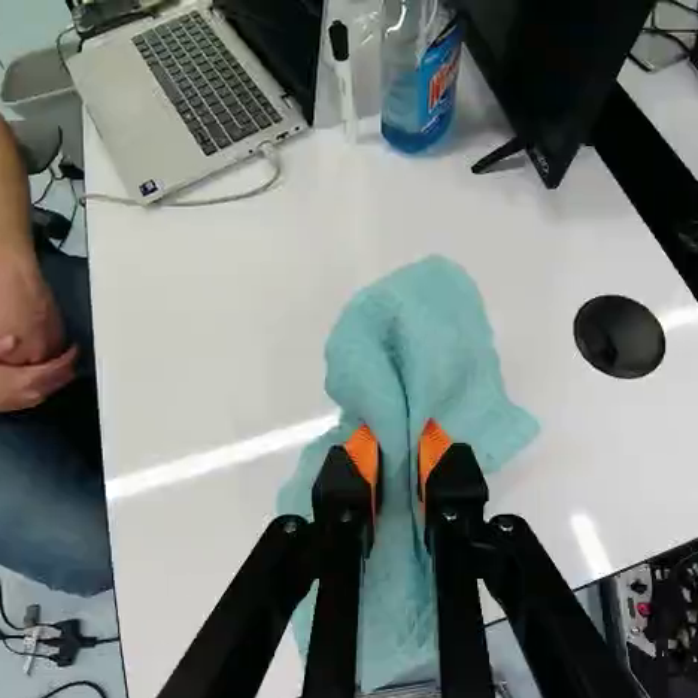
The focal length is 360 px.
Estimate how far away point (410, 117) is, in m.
0.386
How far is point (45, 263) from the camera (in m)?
0.560
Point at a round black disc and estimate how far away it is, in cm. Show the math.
Location: (618, 336)
Edges: (574, 336), (664, 336)
Apparent size = 664 - 574 = 90 px
Real size: about 9.0 cm
Depth = focal length * real size / apparent size = 360 * 9.0 / 90 = 36.0 cm
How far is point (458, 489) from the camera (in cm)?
12.5
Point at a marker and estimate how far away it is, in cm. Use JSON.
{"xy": [342, 75], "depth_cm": 36.2}
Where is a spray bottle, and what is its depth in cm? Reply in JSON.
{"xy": [421, 90], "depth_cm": 36.0}
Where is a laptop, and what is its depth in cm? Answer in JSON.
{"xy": [196, 97], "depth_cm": 44.2}
